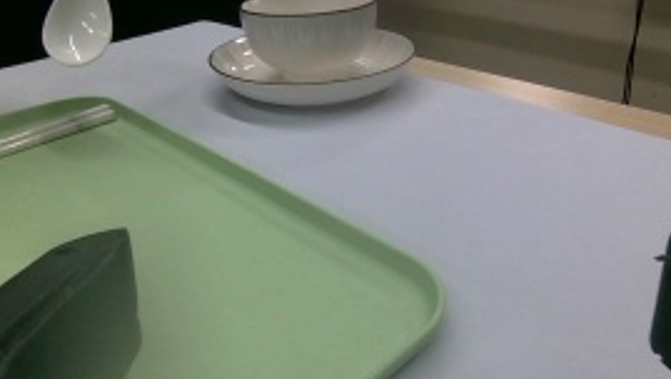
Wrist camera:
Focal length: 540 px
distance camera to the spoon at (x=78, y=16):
36 centimetres.
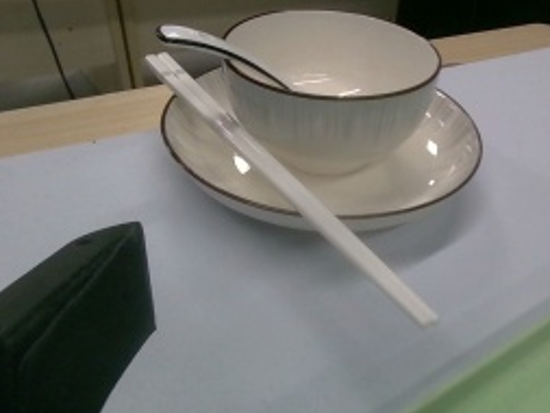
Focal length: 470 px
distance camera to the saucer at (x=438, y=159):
27 centimetres.
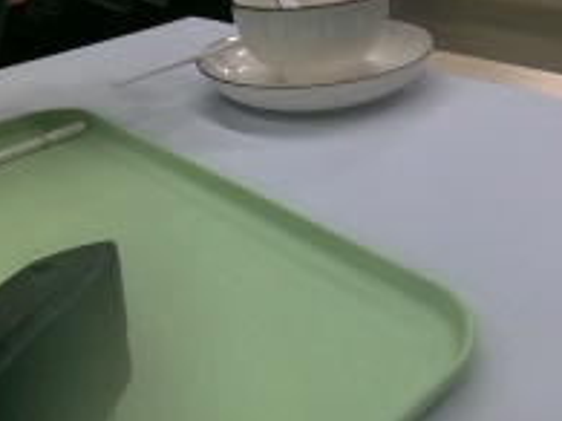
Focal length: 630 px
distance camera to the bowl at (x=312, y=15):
41 centimetres.
